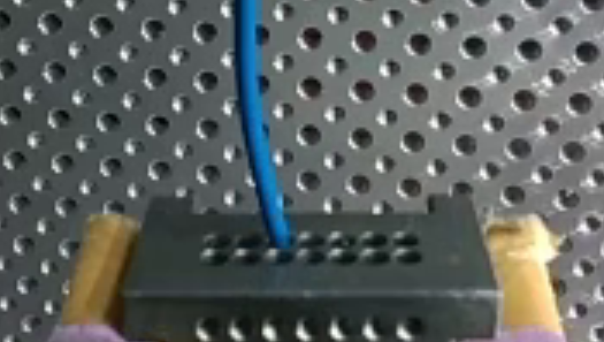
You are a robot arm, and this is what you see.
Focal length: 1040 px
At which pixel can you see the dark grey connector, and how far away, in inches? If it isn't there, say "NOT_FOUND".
column 298, row 288, 4.5 in
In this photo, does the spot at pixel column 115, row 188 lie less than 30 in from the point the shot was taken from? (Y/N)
Y
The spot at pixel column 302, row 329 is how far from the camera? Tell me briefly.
4.5 in, roughly.
